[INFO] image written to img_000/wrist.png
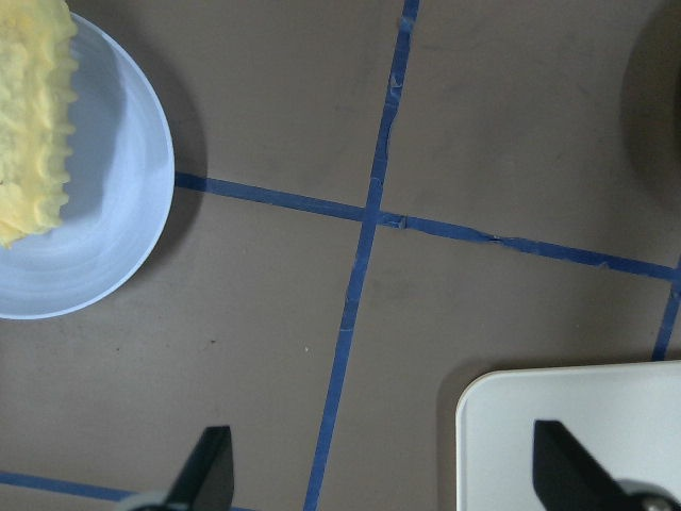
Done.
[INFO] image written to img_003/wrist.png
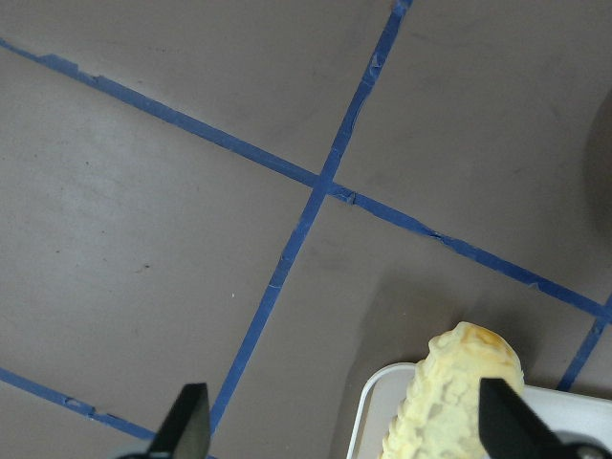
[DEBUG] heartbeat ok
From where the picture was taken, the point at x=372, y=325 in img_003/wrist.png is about 33.7 cm away.
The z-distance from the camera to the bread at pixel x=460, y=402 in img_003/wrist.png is 28.9 cm.
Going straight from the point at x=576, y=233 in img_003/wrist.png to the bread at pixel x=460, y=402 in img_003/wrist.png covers 15.1 cm.
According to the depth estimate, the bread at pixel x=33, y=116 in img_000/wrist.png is 28.1 cm from the camera.
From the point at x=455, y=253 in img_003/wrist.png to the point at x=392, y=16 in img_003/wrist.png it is 17.3 cm.
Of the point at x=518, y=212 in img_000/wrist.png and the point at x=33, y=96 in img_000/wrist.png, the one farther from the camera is the point at x=518, y=212 in img_000/wrist.png.
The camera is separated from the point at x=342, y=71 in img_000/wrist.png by 33.5 cm.
